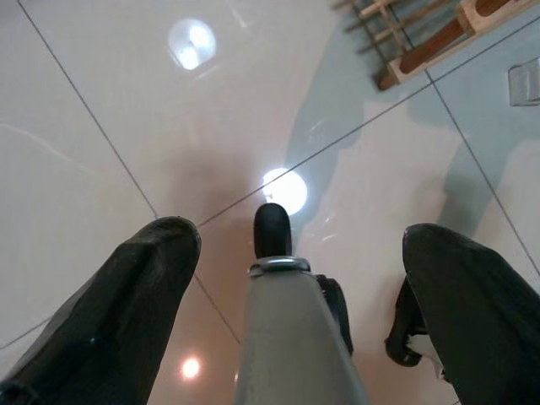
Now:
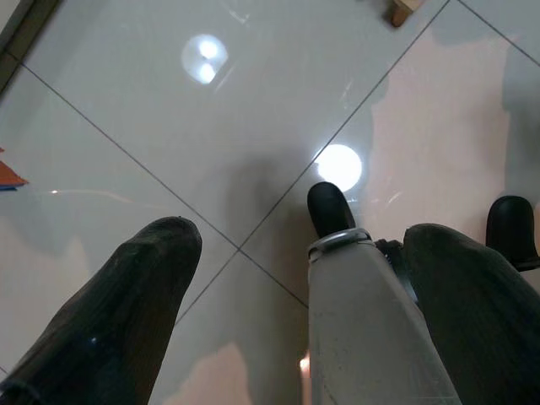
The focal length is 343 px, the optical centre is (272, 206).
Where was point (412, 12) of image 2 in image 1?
[398, 83]
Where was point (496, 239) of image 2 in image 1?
[405, 300]
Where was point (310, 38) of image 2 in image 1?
[306, 70]
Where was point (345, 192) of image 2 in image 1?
[290, 220]
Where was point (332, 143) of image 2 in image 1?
[294, 170]
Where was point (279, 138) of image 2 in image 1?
[247, 150]
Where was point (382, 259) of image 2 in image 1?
[320, 294]
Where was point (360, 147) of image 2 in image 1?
[317, 183]
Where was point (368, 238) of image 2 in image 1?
[308, 269]
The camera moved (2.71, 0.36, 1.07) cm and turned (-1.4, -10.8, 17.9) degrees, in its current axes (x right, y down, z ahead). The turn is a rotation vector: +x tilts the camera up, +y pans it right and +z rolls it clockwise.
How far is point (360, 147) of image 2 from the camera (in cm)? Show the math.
In image 1: (317, 183)
Lens distortion: small
Without the rotation = (317, 183) rotated by (1.4, 10.8, -17.9) degrees = (373, 150)
Disparity in x = 373 - 360 = 13 px
Pixels from centre = 373 - 272 = 101 px
Depth = (focal length · move right - pixels from centre · move ahead) / disparity = (343 · 2.71 - 101 · 1.07) / 13 = (929.53 - 108.07) / 13 = 821.46 / 13 = 63.2 cm
